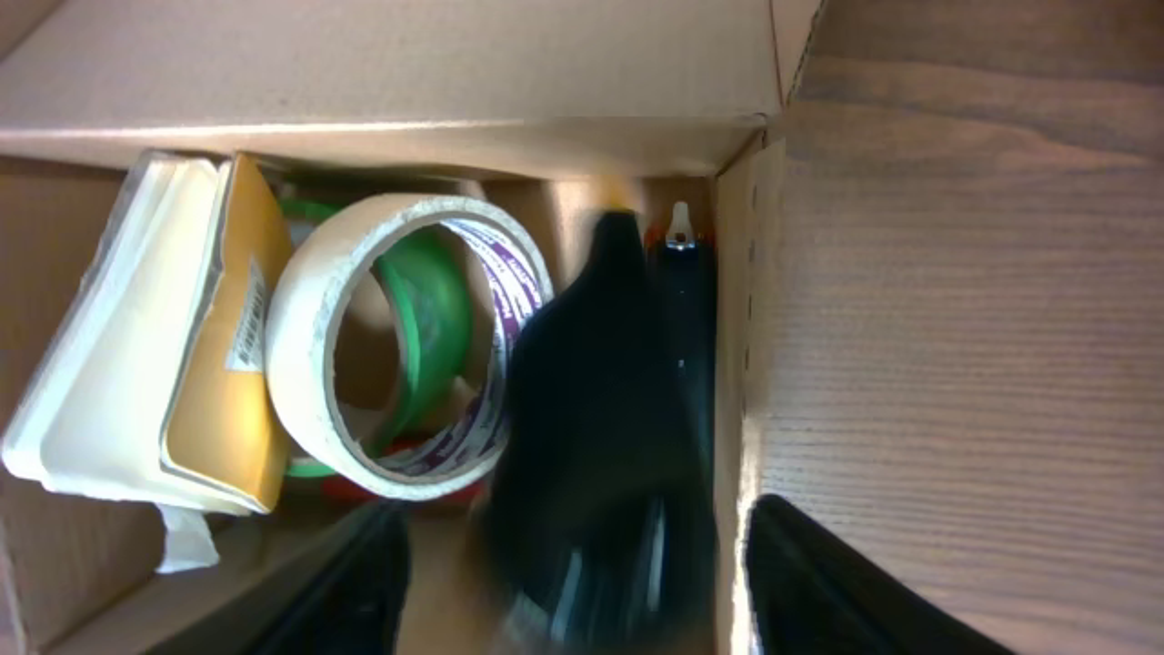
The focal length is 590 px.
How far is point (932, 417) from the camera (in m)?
0.21
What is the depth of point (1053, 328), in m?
0.20
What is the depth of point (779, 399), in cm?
21.4
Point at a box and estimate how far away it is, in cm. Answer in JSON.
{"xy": [519, 93], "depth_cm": 11.8}
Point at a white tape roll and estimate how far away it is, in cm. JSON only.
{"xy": [433, 470], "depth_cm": 18.4}
